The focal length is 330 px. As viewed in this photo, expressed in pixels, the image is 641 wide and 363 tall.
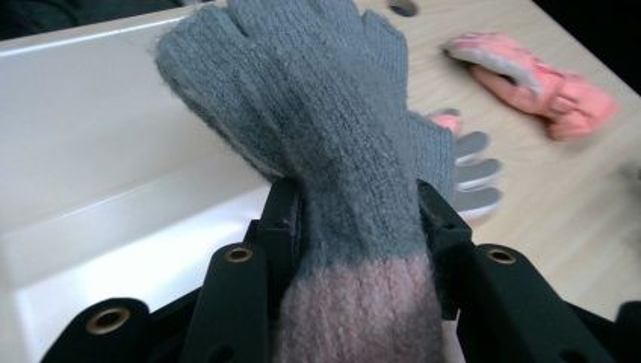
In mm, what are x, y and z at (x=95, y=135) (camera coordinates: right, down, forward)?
(-151, -31, 219)

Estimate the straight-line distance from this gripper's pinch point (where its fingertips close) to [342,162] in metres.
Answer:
0.032

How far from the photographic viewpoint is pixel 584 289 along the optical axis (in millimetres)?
318

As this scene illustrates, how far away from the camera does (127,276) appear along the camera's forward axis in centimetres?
24.6

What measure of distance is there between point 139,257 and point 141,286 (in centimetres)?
2.2

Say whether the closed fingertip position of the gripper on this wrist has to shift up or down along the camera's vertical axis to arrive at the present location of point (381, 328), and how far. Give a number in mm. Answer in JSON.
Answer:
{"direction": "down", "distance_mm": 26}

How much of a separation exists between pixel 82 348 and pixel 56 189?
24.5 centimetres

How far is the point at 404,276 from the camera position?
0.074 meters

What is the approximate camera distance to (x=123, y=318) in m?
0.058

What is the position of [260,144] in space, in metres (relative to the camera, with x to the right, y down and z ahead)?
(-0.017, -0.010, 0.094)

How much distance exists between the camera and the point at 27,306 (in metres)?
0.227

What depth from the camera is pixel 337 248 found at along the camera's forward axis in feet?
0.263

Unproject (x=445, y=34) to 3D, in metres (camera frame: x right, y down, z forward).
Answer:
(0.180, -0.209, 0.463)

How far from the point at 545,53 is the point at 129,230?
59.6cm

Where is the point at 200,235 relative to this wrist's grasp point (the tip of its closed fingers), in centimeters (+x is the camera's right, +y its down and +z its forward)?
(-10.9, 3.8, 15.8)

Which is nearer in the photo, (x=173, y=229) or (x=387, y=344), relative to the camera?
(x=387, y=344)

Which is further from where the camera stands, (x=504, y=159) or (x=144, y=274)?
(x=504, y=159)

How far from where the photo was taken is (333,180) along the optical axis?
8.5 cm

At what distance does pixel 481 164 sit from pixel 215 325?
13.32 inches

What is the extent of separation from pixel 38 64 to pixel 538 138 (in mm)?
483

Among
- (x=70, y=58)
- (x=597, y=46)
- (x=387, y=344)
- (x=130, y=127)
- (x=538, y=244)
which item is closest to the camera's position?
(x=387, y=344)

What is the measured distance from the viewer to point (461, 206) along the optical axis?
0.305 metres

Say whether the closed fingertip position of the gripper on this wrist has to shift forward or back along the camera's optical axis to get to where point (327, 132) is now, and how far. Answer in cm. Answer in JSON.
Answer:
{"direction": "back", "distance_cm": 2.8}

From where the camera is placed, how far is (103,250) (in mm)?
251

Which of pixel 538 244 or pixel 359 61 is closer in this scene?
pixel 359 61

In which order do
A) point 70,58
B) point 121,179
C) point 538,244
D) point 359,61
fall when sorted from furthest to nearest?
point 538,244 > point 121,179 > point 70,58 > point 359,61
